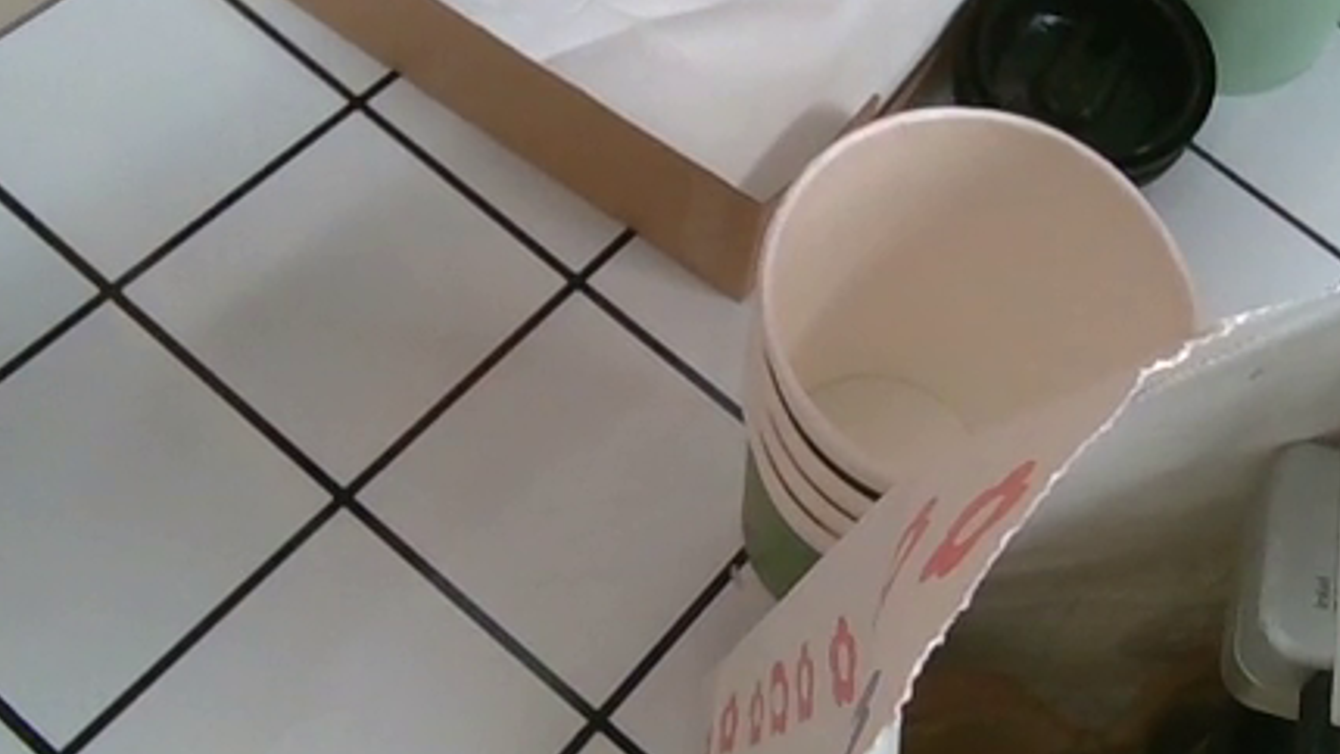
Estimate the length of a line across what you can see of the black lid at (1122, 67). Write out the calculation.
True size ≈ 9.1 cm
Opposite edges: (970, 0), (1207, 105)
Size in pixels = √((1207 - 970)² + (105 - 0)²) = 259 px
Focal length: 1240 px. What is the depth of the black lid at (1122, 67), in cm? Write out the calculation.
Distance = focal length × true size / size in pixels = 1240 × 9.1 / 259 = 43.6 cm
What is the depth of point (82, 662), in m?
0.33
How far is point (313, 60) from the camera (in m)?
0.42
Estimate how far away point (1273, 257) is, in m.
0.45
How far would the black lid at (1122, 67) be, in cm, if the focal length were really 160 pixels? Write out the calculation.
Distance = focal length × true size / size in pixels = 160 × 9.1 / 259 = 5.6 cm
